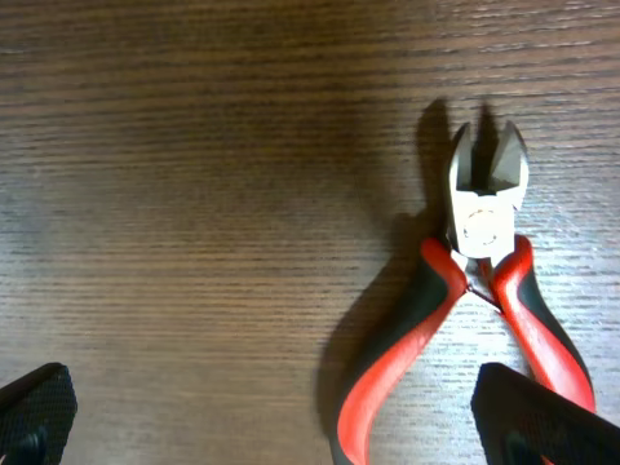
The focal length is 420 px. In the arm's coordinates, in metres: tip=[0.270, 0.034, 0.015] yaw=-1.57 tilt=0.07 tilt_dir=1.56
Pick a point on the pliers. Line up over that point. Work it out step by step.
Pliers: pixel (482, 243)
Where the gripper would land: (274, 313)
Offset right in the image ≈ 0.047 m
Offset up in the image ≈ 0.030 m
Image right, in the arm's axes = (cos(yaw), sin(yaw)) = (cos(-1.57), sin(-1.57)) = (0.001, -1.000)
Image up, in the arm's axes = (-sin(yaw), cos(yaw)) = (1.000, 0.001)
Move = offset right × image right + offset up × image up = 0.047 × (0.001, -1.000) + 0.030 × (1.000, 0.001) = (0.030, -0.047) m
Target = tip + move = (0.270, 0.034) + (0.030, -0.047) = (0.300, -0.013) m
Length of the move = √(0.030² + (-0.047)²) = 0.056 m
Lined up already (within 0.02 m)? 0.056 ≥ 0.02, so no
